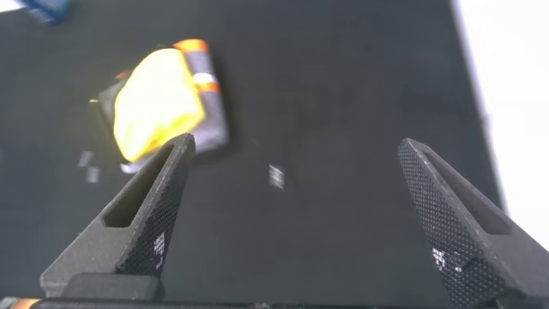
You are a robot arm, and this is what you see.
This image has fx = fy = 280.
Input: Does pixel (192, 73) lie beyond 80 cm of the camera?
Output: No.
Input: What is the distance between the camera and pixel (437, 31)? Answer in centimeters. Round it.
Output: 44 cm.
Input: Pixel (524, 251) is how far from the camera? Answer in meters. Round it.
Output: 0.07 m.
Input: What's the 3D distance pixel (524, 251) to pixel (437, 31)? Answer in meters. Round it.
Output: 0.48 m.
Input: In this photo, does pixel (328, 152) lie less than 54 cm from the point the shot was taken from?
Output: Yes.
